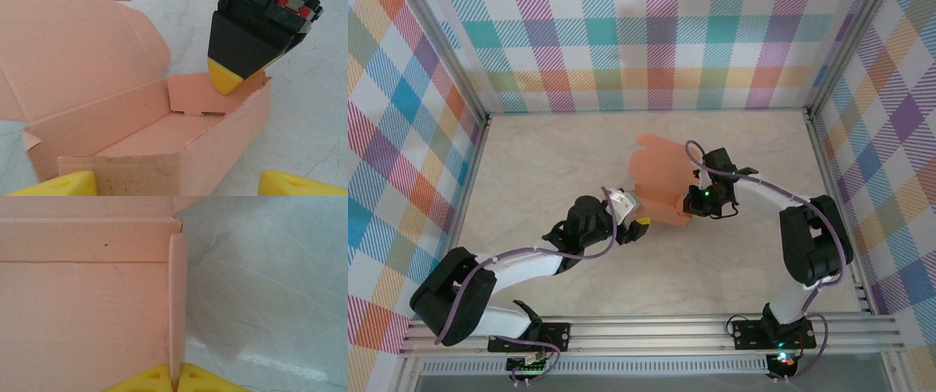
Laterally, the paper box located at (x=166, y=133) lies away from the gripper tips by 0.007 m to the left.
